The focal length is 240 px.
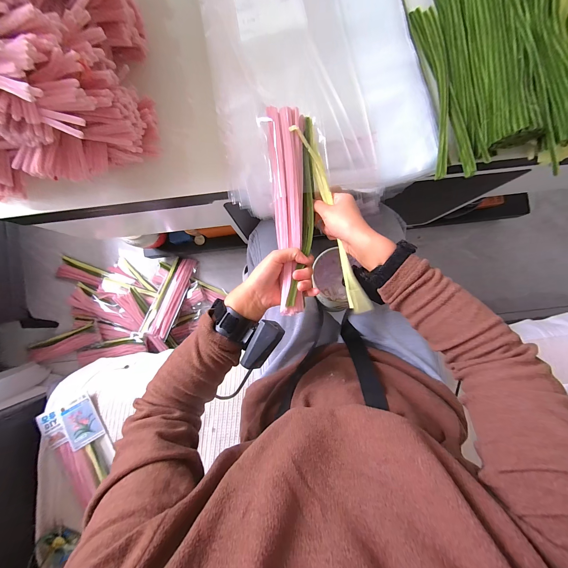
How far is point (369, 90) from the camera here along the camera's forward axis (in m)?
0.375

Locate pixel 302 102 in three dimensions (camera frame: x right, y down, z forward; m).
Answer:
(0.029, -0.283, 0.374)

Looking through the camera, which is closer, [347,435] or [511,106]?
[347,435]

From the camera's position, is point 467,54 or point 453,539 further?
point 467,54

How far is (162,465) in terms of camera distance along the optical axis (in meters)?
0.239

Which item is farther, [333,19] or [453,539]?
[333,19]

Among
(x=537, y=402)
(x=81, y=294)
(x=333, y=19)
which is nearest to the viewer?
(x=537, y=402)

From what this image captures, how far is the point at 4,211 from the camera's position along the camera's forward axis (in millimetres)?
404

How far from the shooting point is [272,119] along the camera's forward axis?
0.356 meters

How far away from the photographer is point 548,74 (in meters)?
0.325

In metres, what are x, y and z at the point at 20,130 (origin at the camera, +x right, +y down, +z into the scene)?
(-0.307, -0.178, 0.280)

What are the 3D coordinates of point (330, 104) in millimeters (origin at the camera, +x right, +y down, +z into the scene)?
(73, -282, 376)

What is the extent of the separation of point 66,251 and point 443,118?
1219 mm

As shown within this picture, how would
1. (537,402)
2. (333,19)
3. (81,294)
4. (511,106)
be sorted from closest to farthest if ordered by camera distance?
(537,402), (511,106), (333,19), (81,294)

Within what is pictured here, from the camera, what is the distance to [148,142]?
1.234 ft

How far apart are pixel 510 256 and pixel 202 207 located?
1.213 meters

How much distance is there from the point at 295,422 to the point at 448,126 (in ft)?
1.590

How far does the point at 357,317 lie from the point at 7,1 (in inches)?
24.04

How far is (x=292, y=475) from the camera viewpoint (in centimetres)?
22.3

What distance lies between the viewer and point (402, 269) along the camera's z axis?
0.961 feet

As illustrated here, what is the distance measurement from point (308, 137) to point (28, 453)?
0.896 meters

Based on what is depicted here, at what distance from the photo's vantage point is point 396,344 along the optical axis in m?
0.436

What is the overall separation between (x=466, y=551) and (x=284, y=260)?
0.985 ft
